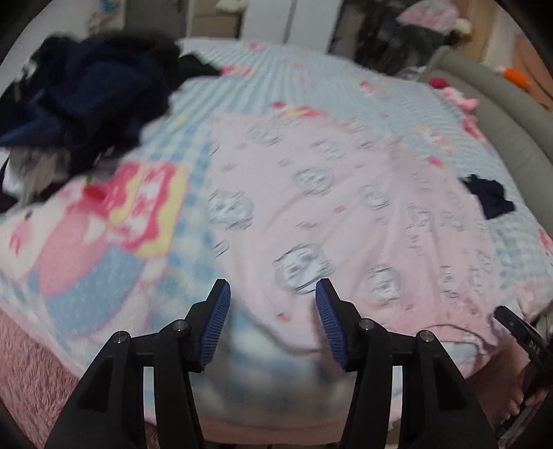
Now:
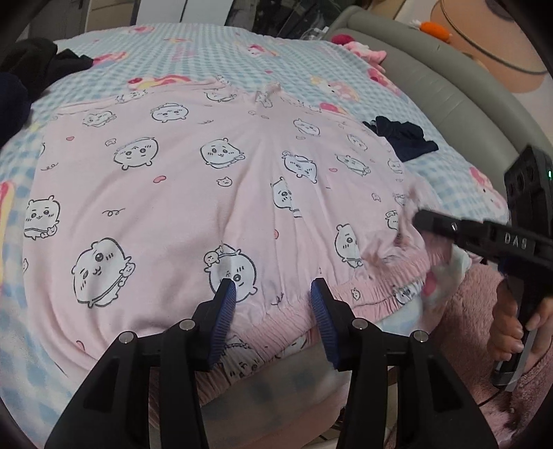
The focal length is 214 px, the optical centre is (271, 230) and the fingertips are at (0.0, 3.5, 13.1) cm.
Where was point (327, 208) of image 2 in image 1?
[436, 252]
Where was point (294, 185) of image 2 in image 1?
[418, 231]
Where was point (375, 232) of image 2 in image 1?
[464, 276]
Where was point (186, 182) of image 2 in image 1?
[355, 215]
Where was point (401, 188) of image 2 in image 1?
[483, 245]
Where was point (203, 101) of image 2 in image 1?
[350, 144]
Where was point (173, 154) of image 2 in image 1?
[341, 191]
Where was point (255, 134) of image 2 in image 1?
[392, 184]
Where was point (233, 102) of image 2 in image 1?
[372, 150]
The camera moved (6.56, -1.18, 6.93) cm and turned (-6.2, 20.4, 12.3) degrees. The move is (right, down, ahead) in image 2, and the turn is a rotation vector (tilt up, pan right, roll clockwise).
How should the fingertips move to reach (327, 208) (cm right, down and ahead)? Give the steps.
Match in image 1: (436, 252)
Lens distortion: too large to triangulate
Estimated depth ~ 18.7 cm
Right of the camera ~ 5.1 cm
Down from the camera ~ -2.0 cm
From the fingertips = (right, down, depth) - fingertips = (5.1, -2.0, 18.7) - (0.0, 3.5, 13.1) = (5.1, -5.5, 5.6) cm
Between the fingers? no
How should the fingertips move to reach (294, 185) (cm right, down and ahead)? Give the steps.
Match in image 1: (418, 231)
Lens distortion: too large to triangulate
Estimated depth ~ 18.8 cm
Right of the camera = (x - centre x) * depth / focal length = (294 - 271) * 18.8 / 214 = 2.0 cm
Down from the camera = (y - centre y) * depth / focal length = (185 - 230) * 18.8 / 214 = -4.0 cm
From the fingertips = (right, down, depth) - fingertips = (2.0, -4.0, 18.8) - (0.0, 3.5, 13.1) = (2.0, -7.5, 5.7) cm
Between the fingers? no
